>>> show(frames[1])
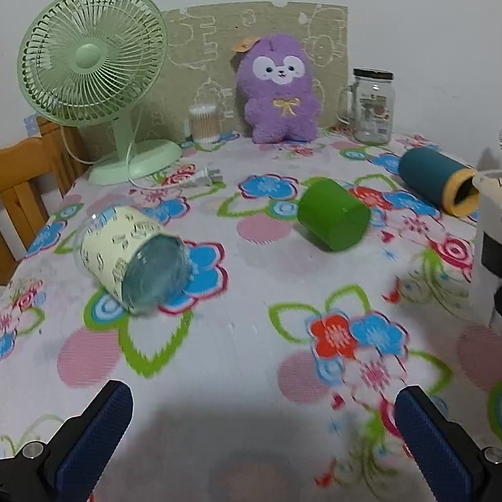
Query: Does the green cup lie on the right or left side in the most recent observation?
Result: right
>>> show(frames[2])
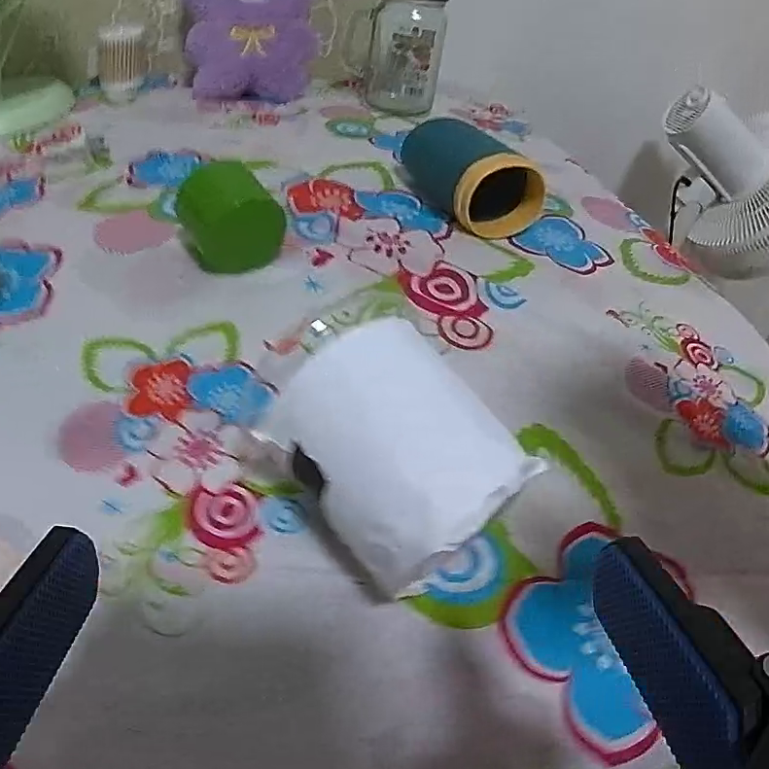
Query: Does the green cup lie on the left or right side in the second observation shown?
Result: left
